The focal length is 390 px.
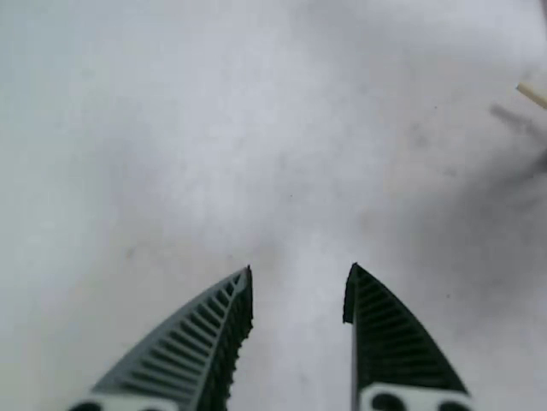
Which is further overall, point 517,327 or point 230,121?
point 230,121

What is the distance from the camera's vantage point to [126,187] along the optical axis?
7.97 inches

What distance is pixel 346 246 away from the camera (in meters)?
0.17

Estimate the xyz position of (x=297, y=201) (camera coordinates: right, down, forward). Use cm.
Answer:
(1.1, -0.2, 18.4)

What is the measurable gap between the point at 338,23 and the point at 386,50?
1.21 inches

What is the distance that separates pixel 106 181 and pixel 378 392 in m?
0.17

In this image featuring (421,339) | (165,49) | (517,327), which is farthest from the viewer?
(165,49)

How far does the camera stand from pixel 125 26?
0.762 ft

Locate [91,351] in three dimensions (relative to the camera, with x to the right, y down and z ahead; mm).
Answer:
(-85, 68, 182)

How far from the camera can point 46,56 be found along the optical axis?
237 mm

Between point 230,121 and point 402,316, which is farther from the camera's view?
point 230,121

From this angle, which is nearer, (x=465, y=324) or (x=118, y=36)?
(x=465, y=324)

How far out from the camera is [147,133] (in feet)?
0.69

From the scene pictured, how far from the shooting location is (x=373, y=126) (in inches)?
7.39

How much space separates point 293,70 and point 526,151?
0.383 feet

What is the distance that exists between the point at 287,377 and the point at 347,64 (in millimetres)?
153

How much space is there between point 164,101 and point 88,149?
49 millimetres

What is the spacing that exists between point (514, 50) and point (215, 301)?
0.18 meters

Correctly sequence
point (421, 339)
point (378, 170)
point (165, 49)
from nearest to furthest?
point (421, 339) < point (378, 170) < point (165, 49)

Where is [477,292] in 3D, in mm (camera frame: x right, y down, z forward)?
(84, 36, 160)

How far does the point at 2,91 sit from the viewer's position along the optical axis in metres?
0.24

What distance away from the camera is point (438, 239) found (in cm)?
16.8

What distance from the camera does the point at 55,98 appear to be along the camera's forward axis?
22.7cm
